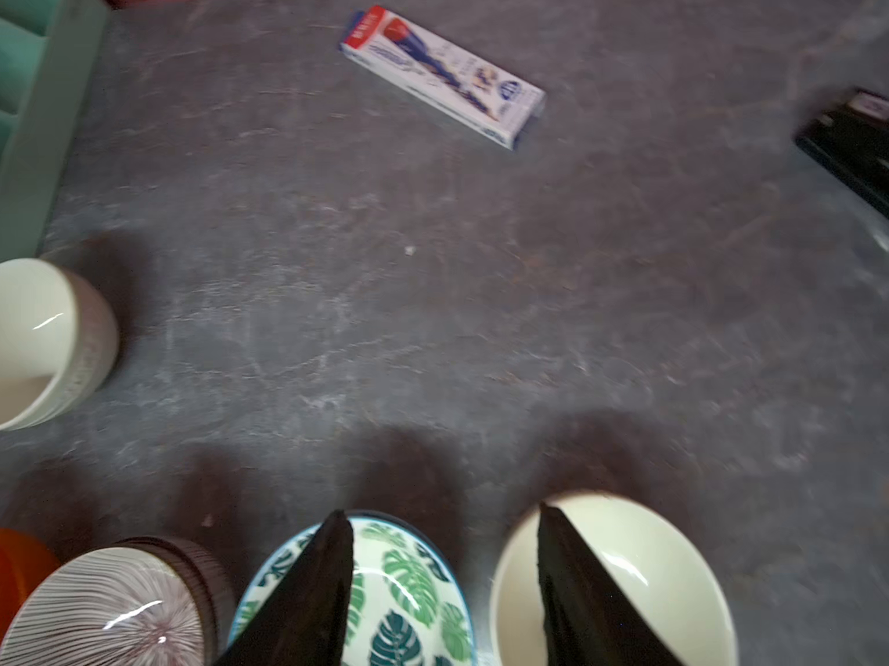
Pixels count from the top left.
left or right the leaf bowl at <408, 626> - left
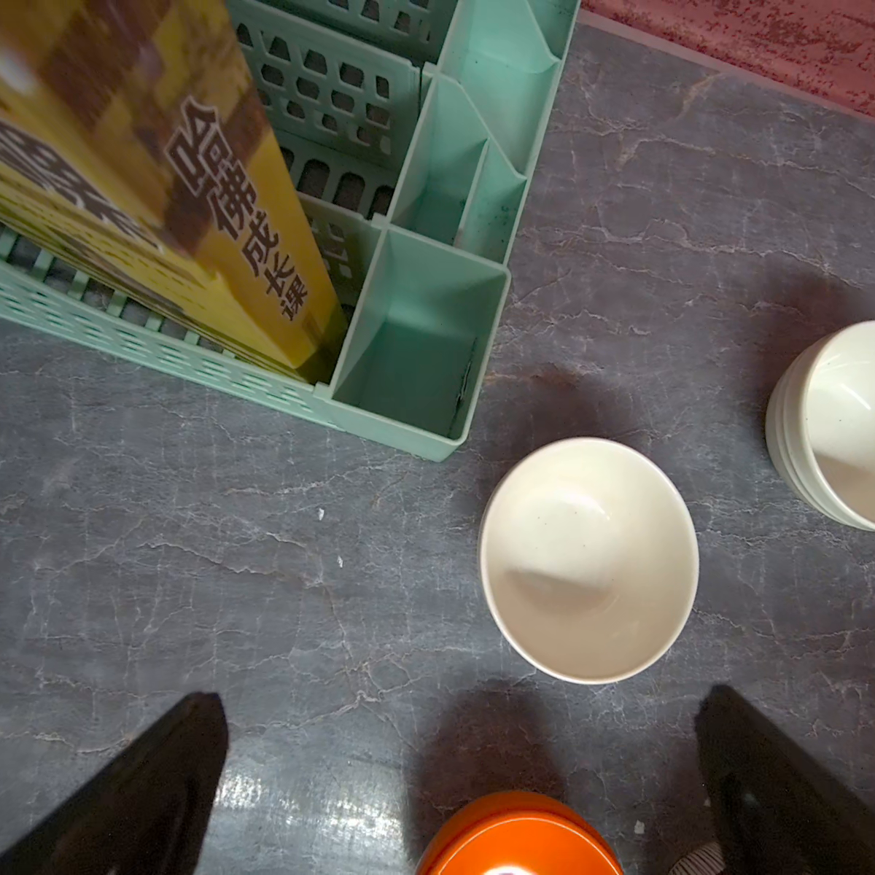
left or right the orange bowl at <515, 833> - right
